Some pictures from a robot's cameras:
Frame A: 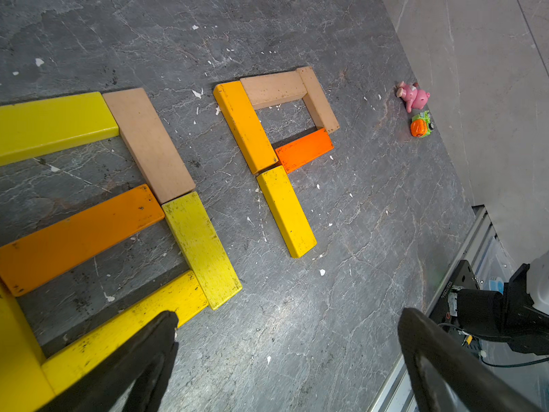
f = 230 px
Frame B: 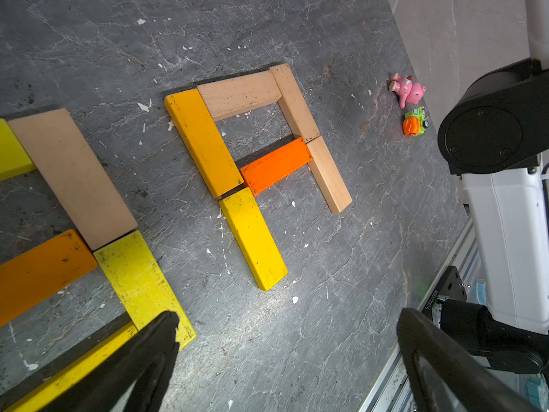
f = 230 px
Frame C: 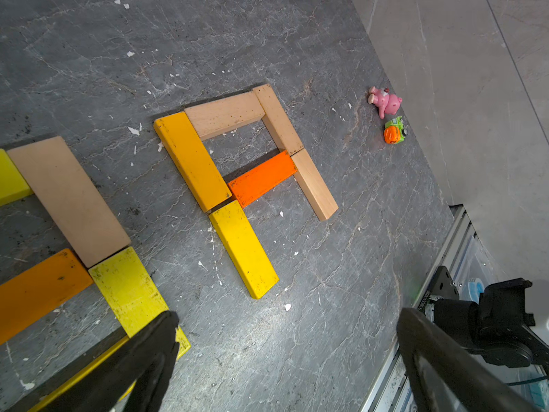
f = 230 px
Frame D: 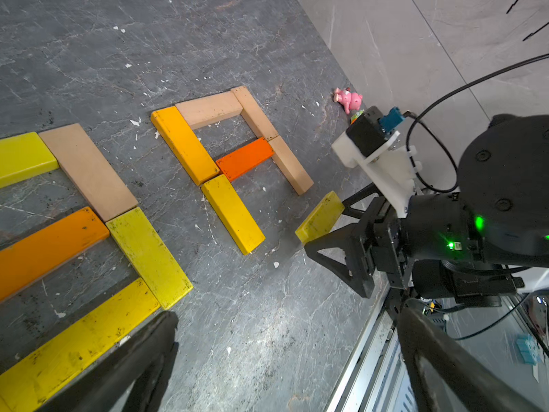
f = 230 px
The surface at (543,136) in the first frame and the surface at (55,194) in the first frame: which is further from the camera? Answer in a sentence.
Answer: It's the surface at (543,136) in the first frame.
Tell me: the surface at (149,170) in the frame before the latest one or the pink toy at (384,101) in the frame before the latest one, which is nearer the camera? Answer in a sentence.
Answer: That would be the surface at (149,170) in the frame before the latest one.
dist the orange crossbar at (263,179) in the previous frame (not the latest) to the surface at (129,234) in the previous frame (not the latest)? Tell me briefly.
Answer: 13.3 cm
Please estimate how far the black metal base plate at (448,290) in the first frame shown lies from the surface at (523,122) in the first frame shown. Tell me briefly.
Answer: About 37.7 cm.
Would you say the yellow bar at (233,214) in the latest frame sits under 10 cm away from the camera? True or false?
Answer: false
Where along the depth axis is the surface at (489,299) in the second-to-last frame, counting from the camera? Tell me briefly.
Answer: Approximately 30.3 cm.
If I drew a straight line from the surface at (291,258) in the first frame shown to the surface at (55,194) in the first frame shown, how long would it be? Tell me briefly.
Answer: Approximately 19.7 cm.
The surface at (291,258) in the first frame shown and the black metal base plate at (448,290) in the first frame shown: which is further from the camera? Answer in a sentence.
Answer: The black metal base plate at (448,290) in the first frame shown, it's more distant.
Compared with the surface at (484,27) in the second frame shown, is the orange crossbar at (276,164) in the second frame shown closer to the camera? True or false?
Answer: true
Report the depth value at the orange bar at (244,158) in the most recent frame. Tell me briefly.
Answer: About 30.7 cm from the camera.
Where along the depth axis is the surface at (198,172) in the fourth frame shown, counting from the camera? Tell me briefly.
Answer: Somewhere near 26.7 cm.
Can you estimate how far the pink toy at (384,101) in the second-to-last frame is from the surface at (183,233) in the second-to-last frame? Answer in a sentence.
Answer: That's roughly 41.1 cm.
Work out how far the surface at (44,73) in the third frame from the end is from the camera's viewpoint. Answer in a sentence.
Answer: Its depth is about 17.2 cm.
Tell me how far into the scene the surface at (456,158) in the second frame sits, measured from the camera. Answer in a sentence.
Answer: It's 20.3 cm away.
